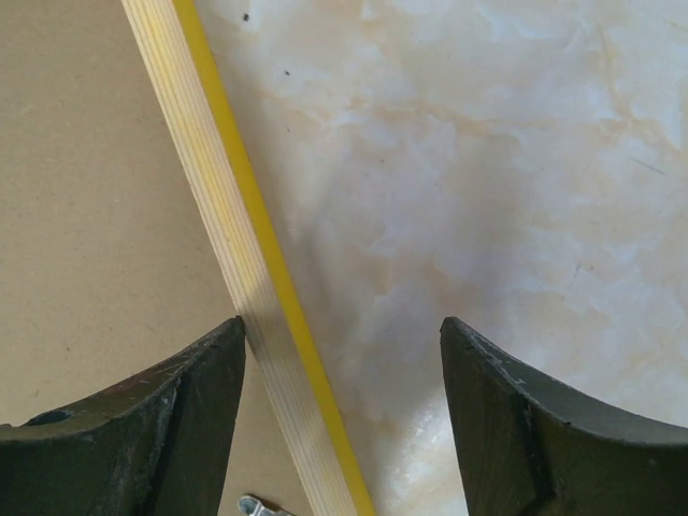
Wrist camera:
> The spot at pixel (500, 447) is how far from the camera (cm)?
9.0cm
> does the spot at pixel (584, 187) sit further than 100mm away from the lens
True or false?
true
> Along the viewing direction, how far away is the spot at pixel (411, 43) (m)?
0.149m
